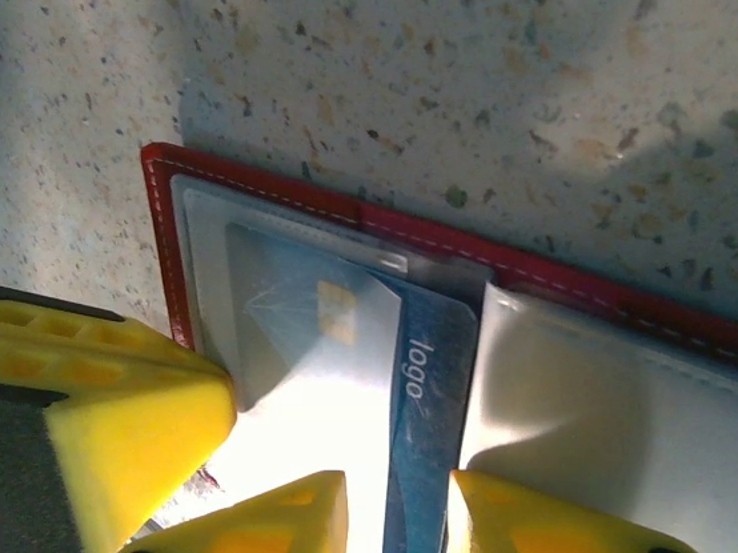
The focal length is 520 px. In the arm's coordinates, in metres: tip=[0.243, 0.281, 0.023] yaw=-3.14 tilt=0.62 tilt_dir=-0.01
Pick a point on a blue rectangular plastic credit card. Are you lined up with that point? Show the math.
Blue rectangular plastic credit card: pixel (425, 377)
Going straight down, the gripper lands at: (423, 468)
Offset right in the picture ≈ 0.000 m
Offset up in the picture ≈ 0.021 m
Picture right, in the arm's axes = (cos(yaw), sin(yaw)) = (cos(-3.14), sin(-3.14)) = (-1.000, -0.002)
Picture up, in the arm's axes = (-sin(yaw), cos(yaw)) = (0.002, -1.000)
Move = offset right × picture right + offset up × picture up = 0.000 × (-1.000, -0.002) + 0.021 × (0.002, -1.000) = (0.000, -0.021) m
New position = tip + move = (0.243, 0.281) + (0.000, -0.021) = (0.243, 0.260) m
Distance to move = √(0.000² + (-0.021)²) = 0.021 m
Lined up (within 0.02 m)? 0.021 ≥ 0.02, so no
